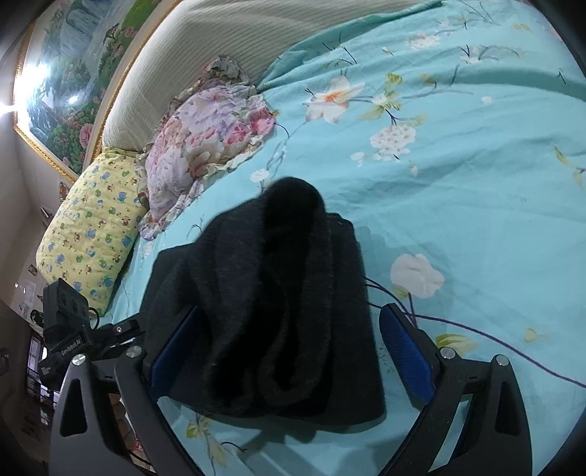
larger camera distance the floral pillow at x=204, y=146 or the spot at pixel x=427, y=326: the floral pillow at x=204, y=146
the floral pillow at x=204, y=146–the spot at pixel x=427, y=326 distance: 18.0 inches
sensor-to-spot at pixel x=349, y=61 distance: 11.4 inches
